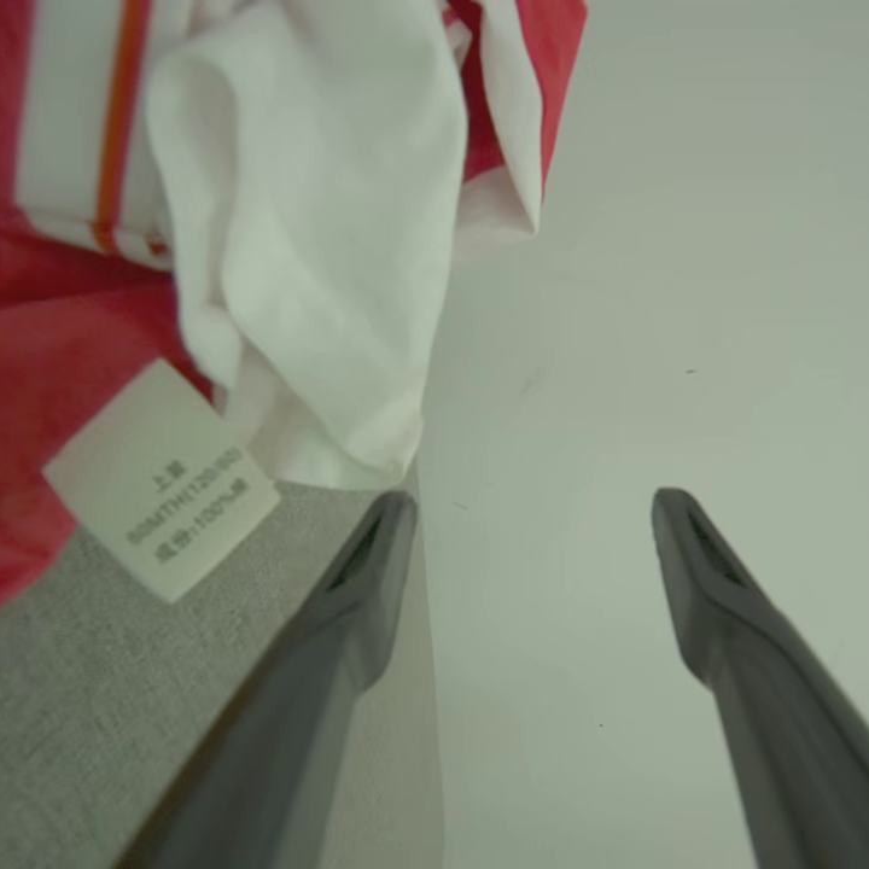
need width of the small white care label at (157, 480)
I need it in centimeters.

Approximately 2.8 cm.

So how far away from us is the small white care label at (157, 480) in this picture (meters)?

I'd say 0.085 m.

